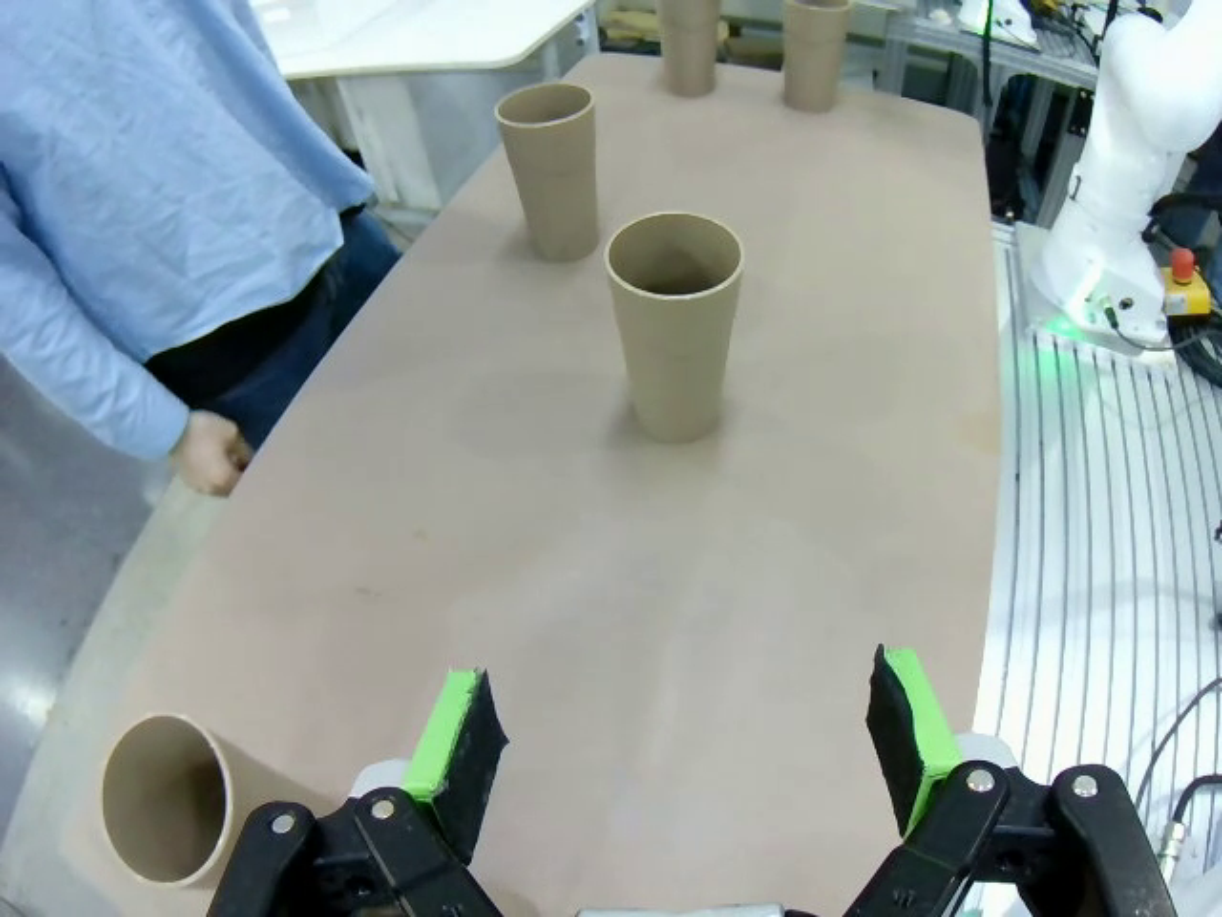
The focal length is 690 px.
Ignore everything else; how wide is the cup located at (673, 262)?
The estimated width of the cup located at (673, 262) is 7.2 centimeters.

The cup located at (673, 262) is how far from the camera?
Seen from the camera, the cup located at (673, 262) lies at a depth of 46.8 centimeters.

